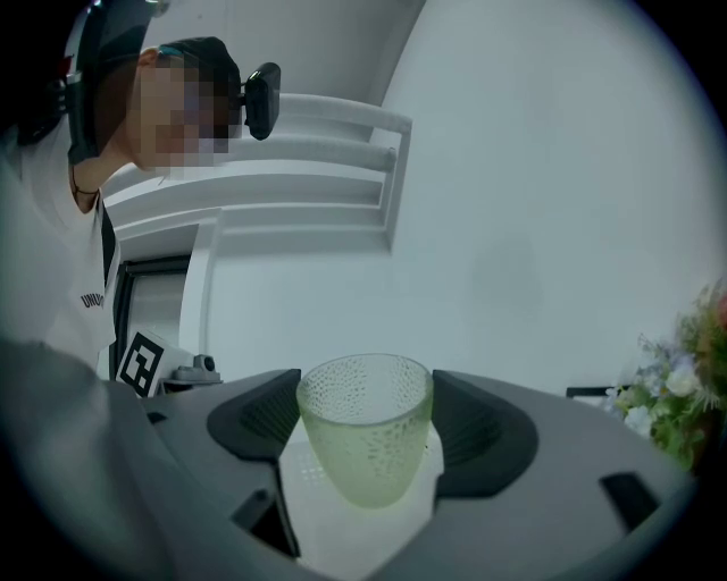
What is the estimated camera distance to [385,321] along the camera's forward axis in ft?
2.658

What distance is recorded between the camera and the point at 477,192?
39.3 cm

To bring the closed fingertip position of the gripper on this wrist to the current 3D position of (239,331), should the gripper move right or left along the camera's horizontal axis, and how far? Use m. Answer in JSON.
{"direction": "left", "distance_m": 0.520}

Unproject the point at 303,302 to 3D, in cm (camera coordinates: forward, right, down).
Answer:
(74.1, -26.8, 6.8)

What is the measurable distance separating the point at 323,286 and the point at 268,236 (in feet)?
1.301

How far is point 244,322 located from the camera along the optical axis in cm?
63.9

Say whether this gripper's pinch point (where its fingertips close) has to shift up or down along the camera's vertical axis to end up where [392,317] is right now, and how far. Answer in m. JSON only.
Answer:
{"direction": "down", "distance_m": 0.095}

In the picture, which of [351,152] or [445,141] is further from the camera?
[351,152]

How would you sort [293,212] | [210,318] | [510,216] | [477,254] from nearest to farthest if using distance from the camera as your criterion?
[510,216] < [477,254] < [210,318] < [293,212]

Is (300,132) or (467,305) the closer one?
(467,305)

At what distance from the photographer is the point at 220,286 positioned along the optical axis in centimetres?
65.6

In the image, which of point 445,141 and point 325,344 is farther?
point 325,344

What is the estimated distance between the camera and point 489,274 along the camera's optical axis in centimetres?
39.4

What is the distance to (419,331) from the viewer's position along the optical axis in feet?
2.354

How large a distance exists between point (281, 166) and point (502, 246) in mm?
1106

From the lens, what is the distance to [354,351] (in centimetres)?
72.5

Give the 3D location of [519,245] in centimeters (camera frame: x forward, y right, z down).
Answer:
(30.4, 35.3, -9.4)

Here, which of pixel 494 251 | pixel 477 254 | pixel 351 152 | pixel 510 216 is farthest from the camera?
pixel 351 152

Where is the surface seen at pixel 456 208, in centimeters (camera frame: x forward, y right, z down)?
(48.1, 29.4, -25.2)

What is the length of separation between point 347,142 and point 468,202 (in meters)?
0.670

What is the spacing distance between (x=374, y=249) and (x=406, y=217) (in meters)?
0.253

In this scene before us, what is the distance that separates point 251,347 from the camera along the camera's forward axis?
0.614 m

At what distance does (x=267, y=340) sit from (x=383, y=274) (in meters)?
0.638

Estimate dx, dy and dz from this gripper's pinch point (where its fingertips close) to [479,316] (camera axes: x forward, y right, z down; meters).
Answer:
(0.318, 0.333, 0.028)

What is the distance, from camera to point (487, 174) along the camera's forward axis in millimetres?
348

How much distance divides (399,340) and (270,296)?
0.628 metres

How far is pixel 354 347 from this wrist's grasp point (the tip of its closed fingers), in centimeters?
66.0
